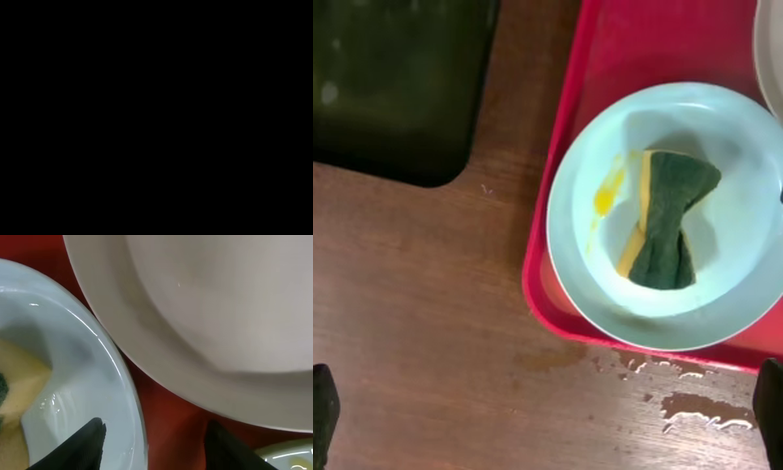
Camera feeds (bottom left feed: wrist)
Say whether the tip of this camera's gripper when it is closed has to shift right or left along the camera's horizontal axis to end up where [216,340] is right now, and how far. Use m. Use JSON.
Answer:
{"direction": "right", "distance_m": 0.032}

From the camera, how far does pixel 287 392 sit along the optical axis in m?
0.09

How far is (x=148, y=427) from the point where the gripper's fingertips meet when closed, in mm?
28

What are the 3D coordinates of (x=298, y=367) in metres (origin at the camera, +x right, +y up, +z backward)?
(0.066, -0.007, -0.099)

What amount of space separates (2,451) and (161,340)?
0.375 ft

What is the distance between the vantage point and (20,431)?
0.13m

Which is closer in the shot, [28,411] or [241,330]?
[241,330]

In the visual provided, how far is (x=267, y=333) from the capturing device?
0.10 m

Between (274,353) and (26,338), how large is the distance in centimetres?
13.5

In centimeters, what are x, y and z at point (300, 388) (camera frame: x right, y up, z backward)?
(6.4, -1.6, -9.4)

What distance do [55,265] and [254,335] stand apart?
118 mm

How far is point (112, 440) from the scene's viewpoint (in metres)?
0.12

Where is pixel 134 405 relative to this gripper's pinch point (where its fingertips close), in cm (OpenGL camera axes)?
(-0.9, 0.8, -1.1)

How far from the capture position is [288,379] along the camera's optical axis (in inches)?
3.88

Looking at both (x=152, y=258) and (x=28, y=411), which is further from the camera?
(x=28, y=411)

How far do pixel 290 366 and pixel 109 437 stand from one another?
10.0 cm

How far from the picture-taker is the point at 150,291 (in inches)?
4.30

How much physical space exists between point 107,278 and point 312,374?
10.5 cm

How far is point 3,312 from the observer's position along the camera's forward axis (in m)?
0.12

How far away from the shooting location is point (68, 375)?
0.12 m

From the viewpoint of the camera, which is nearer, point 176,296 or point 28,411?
point 176,296

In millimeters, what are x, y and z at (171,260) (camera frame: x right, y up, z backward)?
(8, 47, -107)

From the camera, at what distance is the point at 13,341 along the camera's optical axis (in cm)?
12.6

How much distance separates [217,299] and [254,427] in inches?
2.64

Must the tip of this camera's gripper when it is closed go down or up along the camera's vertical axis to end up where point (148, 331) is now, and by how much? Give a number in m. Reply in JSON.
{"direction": "up", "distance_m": 0.045}
